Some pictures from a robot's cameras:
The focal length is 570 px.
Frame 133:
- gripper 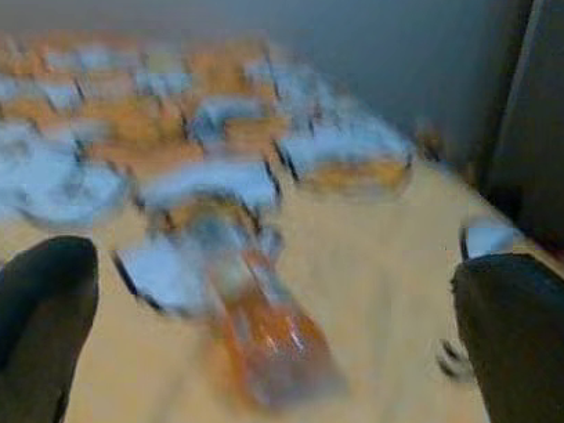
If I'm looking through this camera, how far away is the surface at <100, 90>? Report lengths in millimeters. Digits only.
924
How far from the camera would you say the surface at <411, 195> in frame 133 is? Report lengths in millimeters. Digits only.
578
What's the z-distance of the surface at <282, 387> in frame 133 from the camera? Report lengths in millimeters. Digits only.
316
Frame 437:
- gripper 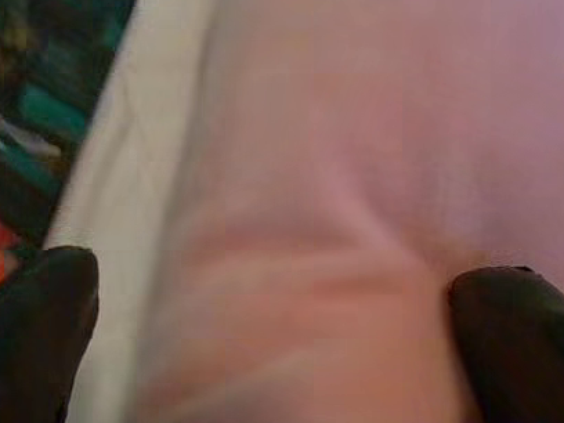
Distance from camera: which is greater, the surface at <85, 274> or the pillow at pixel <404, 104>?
pillow at pixel <404, 104>
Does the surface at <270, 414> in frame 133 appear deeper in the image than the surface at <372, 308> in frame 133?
No.
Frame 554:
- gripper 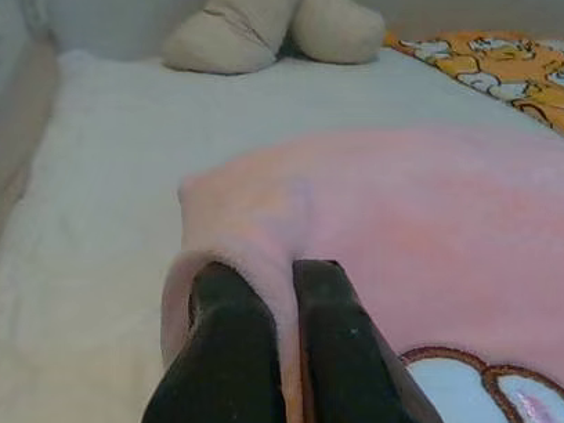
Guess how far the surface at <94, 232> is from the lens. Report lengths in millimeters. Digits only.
597
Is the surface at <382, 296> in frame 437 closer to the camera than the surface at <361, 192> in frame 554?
Yes.
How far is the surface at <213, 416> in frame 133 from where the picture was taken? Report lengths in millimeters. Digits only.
304
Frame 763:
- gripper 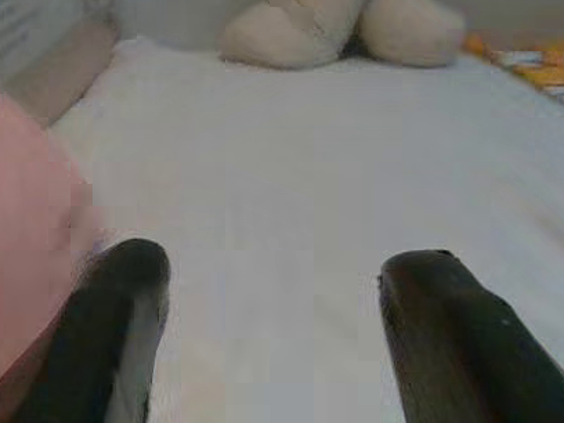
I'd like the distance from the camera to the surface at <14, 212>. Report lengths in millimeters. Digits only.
309
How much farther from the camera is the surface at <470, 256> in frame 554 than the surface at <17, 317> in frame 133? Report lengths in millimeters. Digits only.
65
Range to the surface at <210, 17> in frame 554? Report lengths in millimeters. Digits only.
1177
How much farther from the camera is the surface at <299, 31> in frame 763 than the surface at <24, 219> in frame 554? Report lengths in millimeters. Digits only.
485
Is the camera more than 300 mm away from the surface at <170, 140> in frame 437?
No.
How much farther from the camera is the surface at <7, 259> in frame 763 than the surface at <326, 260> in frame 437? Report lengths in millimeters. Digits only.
188
